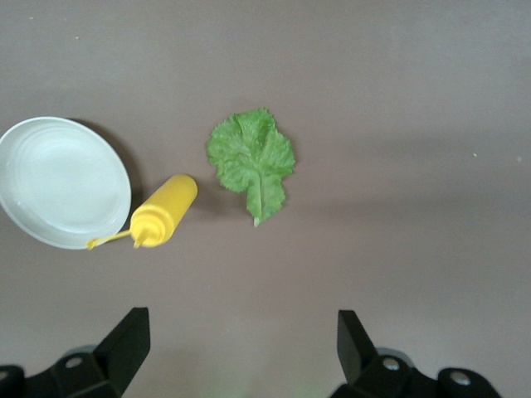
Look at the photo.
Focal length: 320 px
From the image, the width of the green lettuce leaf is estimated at eleven centimetres.
